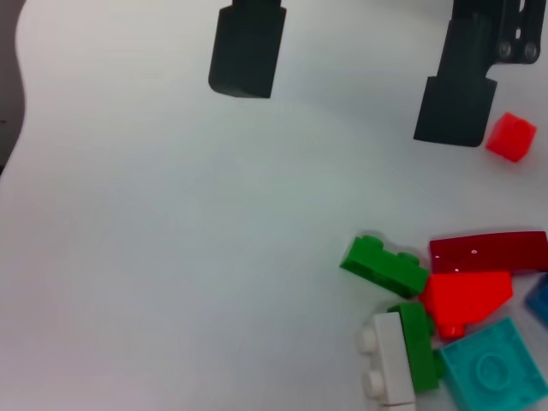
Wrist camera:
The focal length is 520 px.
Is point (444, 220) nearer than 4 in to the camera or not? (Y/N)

N

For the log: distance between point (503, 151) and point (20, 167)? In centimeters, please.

20.3 cm

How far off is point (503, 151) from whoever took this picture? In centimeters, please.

22.8 cm

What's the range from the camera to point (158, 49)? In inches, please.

9.4 in

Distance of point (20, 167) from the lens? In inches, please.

8.4 in

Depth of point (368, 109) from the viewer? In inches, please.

9.4 in

